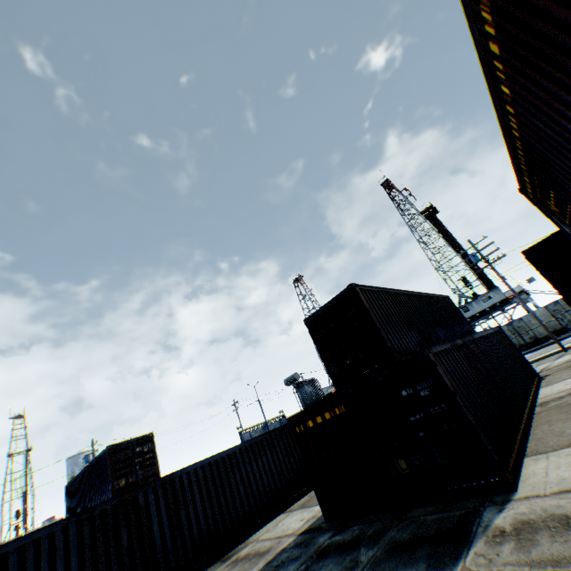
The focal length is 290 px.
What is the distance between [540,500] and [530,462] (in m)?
1.81

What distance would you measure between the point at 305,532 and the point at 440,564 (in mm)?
5207

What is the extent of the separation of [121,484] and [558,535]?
19320 millimetres

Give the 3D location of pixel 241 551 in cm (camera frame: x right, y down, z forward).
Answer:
(-143, 861, 923)

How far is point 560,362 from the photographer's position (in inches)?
630

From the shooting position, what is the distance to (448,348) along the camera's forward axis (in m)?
8.05

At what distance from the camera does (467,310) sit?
40.2 meters

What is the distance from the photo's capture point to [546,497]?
484cm

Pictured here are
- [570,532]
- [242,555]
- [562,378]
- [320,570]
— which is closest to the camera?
[570,532]

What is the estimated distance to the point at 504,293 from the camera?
126ft

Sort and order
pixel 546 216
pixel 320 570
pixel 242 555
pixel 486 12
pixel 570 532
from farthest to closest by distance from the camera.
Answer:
pixel 242 555
pixel 546 216
pixel 320 570
pixel 570 532
pixel 486 12

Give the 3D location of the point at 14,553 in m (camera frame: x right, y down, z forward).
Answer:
(-6.69, 6.62, 7.05)

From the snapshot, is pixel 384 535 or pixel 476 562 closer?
pixel 476 562

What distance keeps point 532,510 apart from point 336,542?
427 cm

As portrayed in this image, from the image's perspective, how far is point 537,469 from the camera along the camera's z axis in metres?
5.85

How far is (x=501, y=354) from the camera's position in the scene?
1197 cm

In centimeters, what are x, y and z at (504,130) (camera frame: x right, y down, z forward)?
(438, -309, 570)

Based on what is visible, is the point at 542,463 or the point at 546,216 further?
the point at 546,216

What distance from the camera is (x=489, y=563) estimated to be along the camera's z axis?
13.1ft

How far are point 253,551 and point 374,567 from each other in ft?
17.6

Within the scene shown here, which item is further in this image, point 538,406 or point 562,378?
point 562,378

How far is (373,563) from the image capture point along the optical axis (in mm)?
5246

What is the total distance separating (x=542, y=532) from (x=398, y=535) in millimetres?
2689
